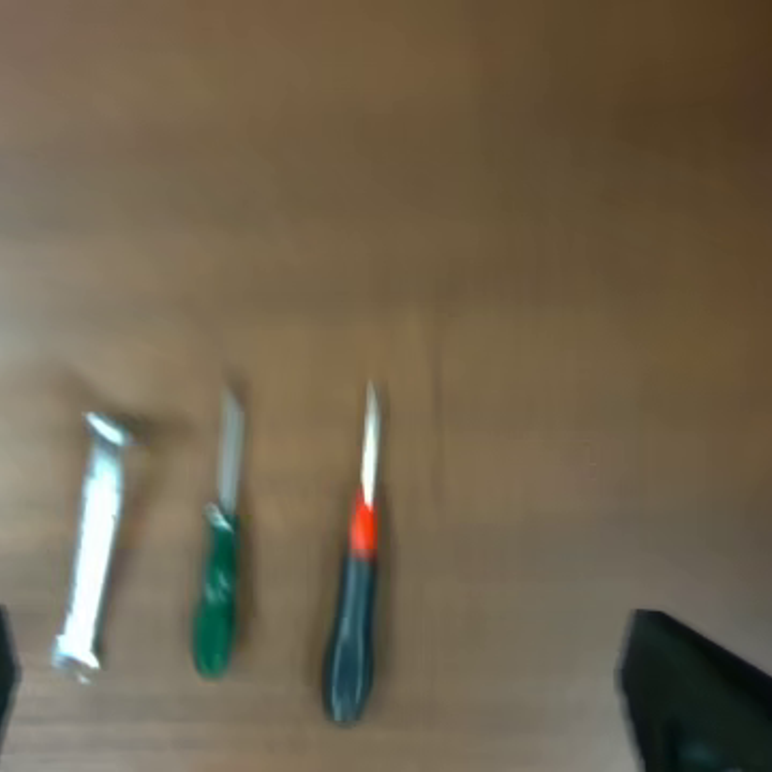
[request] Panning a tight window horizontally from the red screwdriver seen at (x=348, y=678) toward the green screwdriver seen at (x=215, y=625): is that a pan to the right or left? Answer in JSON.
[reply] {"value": "left"}
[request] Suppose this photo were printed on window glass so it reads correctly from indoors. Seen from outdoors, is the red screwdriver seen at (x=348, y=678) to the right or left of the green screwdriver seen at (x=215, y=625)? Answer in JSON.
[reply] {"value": "left"}
